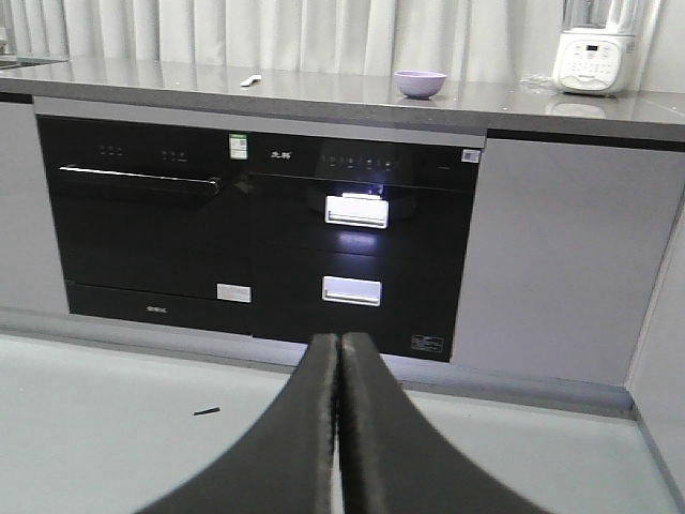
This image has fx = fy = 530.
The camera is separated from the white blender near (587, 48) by one hundred forty-six centimetres.
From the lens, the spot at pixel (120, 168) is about one hundred forty-four centimetres away.
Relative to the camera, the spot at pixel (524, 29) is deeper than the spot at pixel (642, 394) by thirty-five centimetres.
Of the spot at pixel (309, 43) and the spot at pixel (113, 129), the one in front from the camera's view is the spot at pixel (113, 129).
